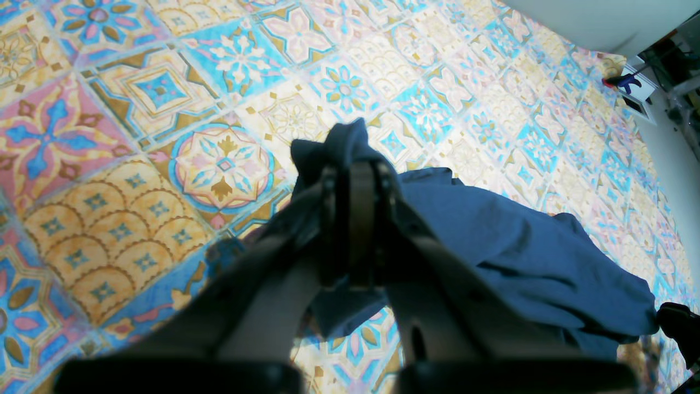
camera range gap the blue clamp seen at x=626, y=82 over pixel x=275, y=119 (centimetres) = 54.8
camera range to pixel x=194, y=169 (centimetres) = 25.6
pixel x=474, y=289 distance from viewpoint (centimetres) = 6.5
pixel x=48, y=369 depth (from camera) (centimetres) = 17.6
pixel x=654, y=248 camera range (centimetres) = 58.5
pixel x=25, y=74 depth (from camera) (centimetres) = 23.1
